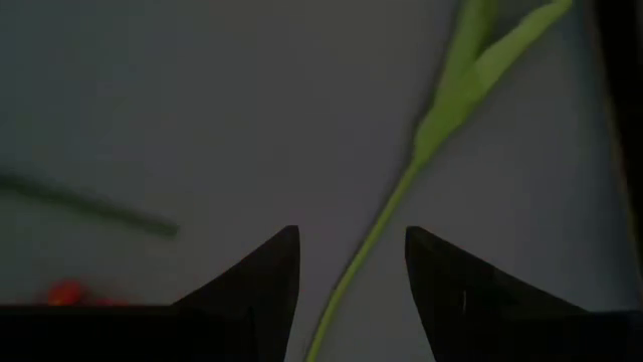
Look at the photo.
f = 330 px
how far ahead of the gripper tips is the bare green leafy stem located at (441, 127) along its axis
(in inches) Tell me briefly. Something like 2.7 inches.
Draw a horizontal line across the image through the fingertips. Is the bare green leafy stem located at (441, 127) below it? No.
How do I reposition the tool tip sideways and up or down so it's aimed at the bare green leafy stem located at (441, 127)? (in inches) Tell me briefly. Just 1.9 inches right and 1.0 inches up.
